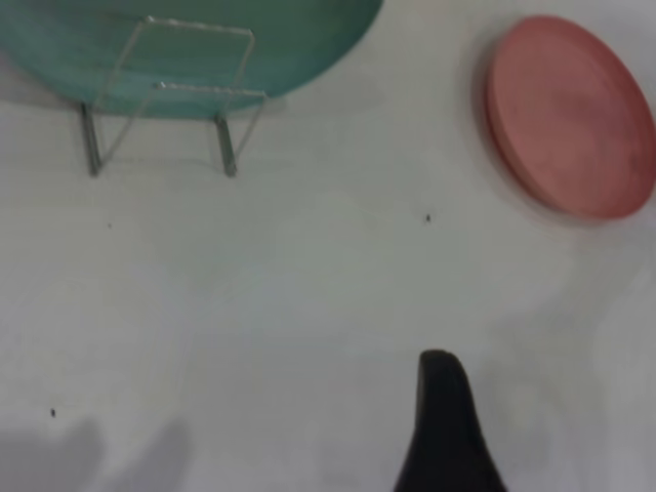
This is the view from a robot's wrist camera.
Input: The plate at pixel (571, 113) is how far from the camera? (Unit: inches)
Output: ~16.5 inches.
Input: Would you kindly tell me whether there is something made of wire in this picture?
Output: Yes, there is a thin metal wire stand.
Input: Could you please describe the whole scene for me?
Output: A pale, lightly speckled surface holds a round pinkish-red dish at the upper right and a thin metal wire stand at the upper left, next to a large green rounded item that is partly out of view. A dark, blurry finger-like shape, probably part of the gripper, reaches in from the bottom, and soft shadows fall across the surface.
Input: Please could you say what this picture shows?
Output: It shows a pale surface with a pinkish-red round dish, a wire stand by a large green rounded item, and a dark gripper-like shape at the bottom edge.
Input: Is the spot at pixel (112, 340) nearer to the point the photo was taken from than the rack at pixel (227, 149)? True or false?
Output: True.
